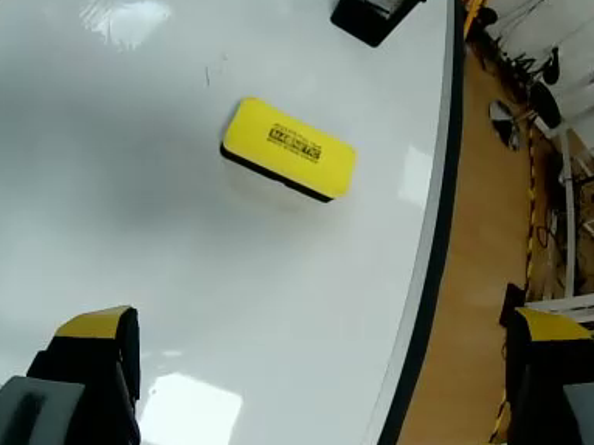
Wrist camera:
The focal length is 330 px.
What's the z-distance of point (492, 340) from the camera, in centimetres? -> That's 135.4 cm.
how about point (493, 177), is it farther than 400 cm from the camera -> No.
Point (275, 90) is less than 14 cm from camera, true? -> No.
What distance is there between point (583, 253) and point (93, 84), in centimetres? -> It's about 307.1 cm.
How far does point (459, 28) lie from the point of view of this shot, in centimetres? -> 46.5 cm.
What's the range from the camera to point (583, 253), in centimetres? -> Around 192.5 cm.
